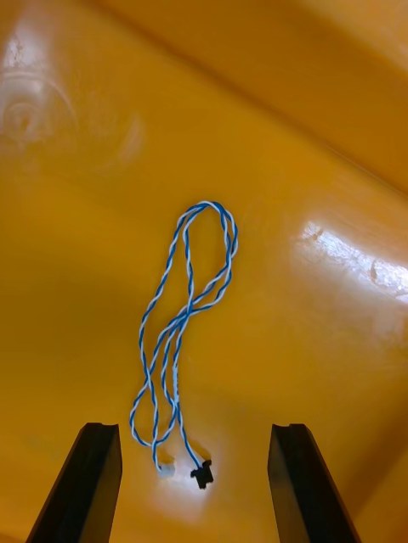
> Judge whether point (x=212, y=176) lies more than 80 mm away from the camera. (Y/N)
Y.
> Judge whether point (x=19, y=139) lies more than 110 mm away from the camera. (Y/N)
Y.
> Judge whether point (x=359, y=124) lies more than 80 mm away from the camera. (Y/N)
Y.
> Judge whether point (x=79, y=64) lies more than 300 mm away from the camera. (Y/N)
N.
